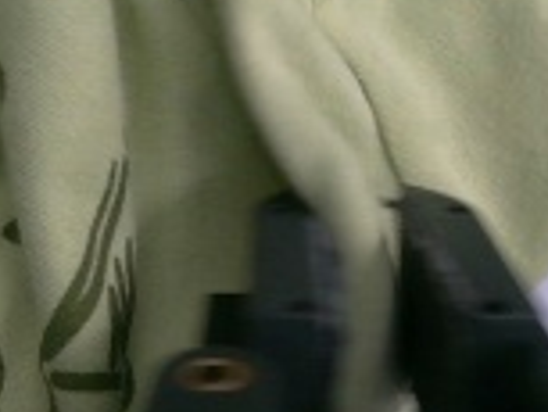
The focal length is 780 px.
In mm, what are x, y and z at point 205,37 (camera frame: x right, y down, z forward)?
(-8, -21, 97)

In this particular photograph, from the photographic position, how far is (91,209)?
7.7 cm

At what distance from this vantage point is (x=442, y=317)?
0.246 ft

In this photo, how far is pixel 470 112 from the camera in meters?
0.099

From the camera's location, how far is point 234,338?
7.6 cm

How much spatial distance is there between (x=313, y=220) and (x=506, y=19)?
0.132 ft

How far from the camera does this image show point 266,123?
0.088 meters

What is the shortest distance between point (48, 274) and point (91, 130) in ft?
0.048

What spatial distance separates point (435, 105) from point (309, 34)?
0.019 meters

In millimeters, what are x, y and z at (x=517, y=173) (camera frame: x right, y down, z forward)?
(31, -4, 98)

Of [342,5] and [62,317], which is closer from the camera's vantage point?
[62,317]

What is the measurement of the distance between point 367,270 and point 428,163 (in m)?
0.018

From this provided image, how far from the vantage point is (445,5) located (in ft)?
0.335

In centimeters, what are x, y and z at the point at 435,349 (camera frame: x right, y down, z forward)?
(1.6, 1.4, 7.6)

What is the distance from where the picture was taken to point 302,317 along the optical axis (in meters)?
0.072

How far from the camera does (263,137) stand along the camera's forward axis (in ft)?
0.290

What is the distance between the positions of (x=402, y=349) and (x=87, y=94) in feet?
0.141

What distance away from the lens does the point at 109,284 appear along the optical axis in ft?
0.258

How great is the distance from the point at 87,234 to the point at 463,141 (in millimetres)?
49
